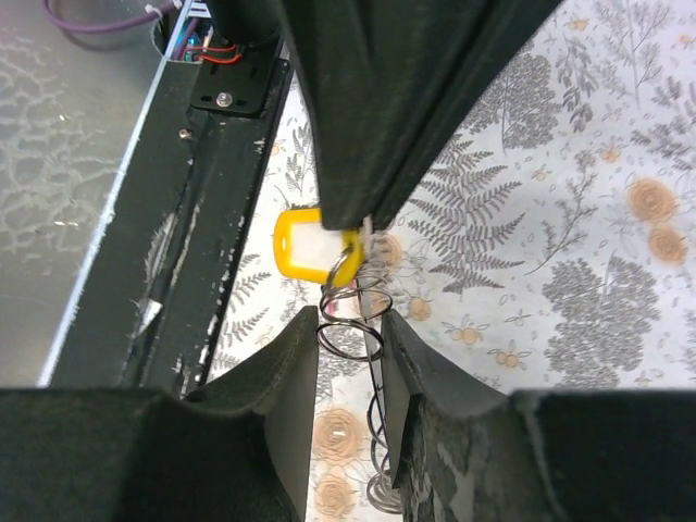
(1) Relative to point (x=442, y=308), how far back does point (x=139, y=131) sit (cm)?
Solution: I'd say 5.9 centimetres.
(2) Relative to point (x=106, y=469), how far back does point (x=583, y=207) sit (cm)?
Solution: I'd say 33.1 centimetres.
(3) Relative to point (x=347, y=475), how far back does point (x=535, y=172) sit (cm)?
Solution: I'd say 6.2 centimetres.
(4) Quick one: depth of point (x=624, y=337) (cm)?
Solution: 32.9 centimetres, roughly.
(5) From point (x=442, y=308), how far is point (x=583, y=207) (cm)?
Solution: Around 15.2 centimetres.
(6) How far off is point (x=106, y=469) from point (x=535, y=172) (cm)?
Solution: Roughly 39.9 centimetres in a straight line.
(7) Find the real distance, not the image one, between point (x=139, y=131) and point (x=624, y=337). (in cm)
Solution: I'd say 46.0 centimetres.
